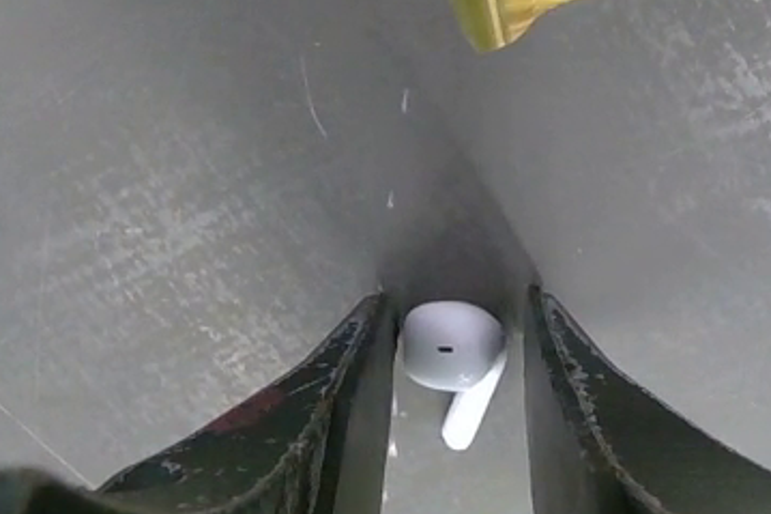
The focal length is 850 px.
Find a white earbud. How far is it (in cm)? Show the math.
Position in the image: (452, 340)
Edges: (409, 376), (501, 376)
Span in pixels = 501 − 409 = 92 px
Real span ≈ 1.7 cm
Depth = focal length × real span ÷ span in pixels = 850 × 1.7 ÷ 92 = 15.7 cm
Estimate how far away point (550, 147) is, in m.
0.14
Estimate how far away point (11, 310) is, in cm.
15.2
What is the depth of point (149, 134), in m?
0.14
